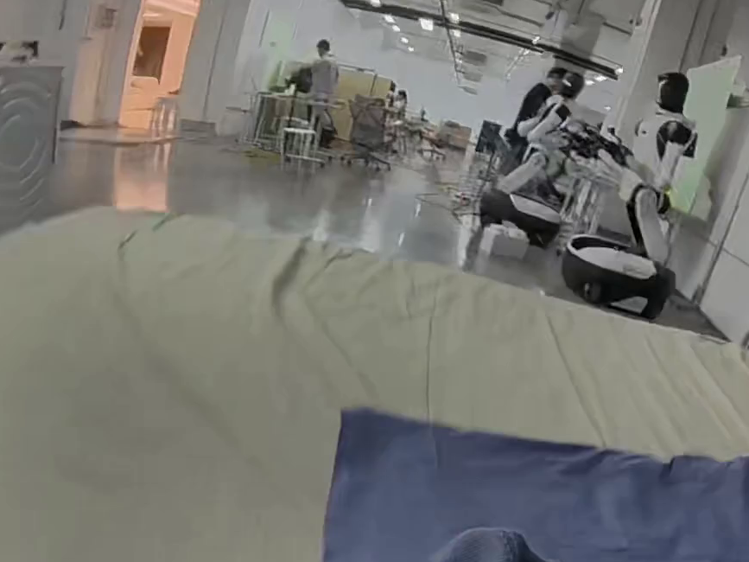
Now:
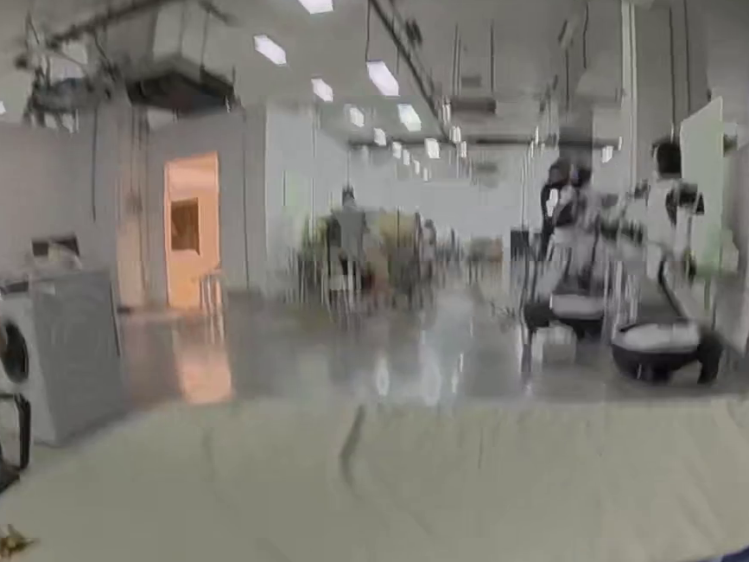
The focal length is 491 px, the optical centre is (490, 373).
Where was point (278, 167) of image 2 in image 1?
[263, 5]
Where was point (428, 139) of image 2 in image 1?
[424, 15]
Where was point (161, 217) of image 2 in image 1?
[130, 36]
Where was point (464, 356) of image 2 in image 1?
[406, 233]
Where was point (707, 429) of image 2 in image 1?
[669, 352]
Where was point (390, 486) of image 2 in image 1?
[326, 326]
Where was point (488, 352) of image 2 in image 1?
[434, 233]
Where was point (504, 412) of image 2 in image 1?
[460, 280]
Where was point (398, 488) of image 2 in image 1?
[335, 330]
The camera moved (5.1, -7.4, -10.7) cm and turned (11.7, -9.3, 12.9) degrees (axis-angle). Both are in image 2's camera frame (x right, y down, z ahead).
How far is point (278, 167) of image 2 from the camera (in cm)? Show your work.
Match in image 1: (263, 5)
Lens distortion: too large to triangulate
Depth by eye: about 651.2 cm
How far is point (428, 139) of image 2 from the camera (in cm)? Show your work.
Match in image 1: (424, 15)
Lens distortion: too large to triangulate
Depth by eye: about 710.3 cm
